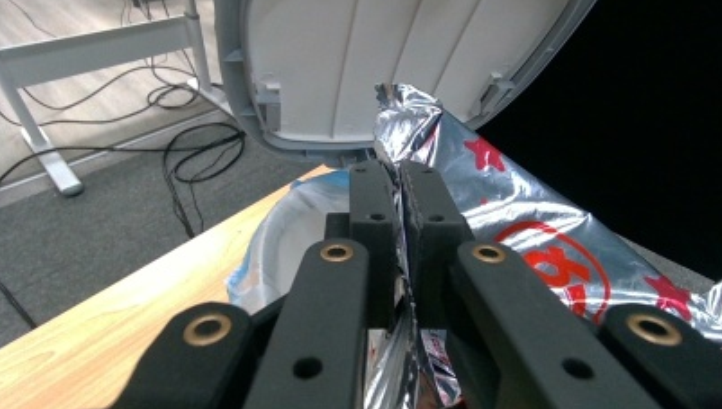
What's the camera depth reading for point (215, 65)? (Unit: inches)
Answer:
87.4 in
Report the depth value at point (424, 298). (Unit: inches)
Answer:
3.5 in
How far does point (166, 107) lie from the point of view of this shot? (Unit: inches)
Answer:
74.9 in
